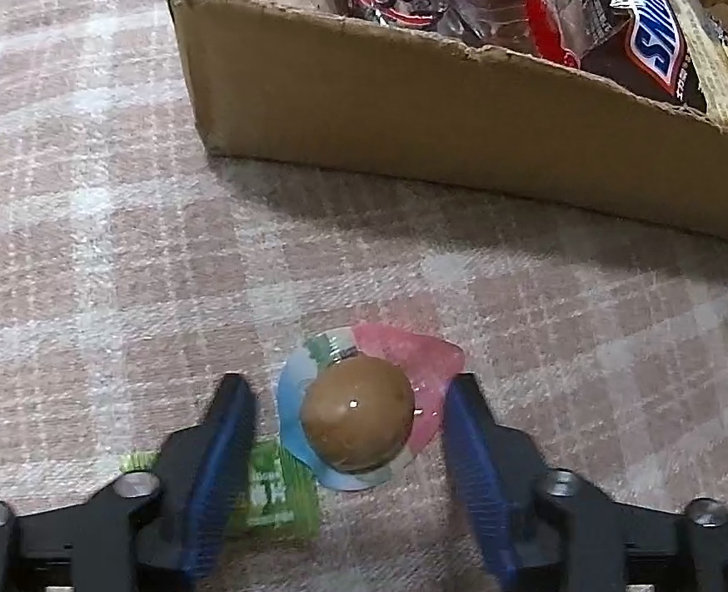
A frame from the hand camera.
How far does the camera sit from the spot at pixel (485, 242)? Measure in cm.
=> The depth is 15.2cm.
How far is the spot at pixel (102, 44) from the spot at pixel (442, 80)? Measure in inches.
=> That's roughly 5.1in.
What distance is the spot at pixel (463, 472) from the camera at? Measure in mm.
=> Somewhere near 103mm.
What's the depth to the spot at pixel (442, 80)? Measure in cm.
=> Close to 10.1cm.
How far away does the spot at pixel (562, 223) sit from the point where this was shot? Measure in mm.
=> The depth is 158mm.
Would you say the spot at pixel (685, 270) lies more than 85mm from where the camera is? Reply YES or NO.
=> YES
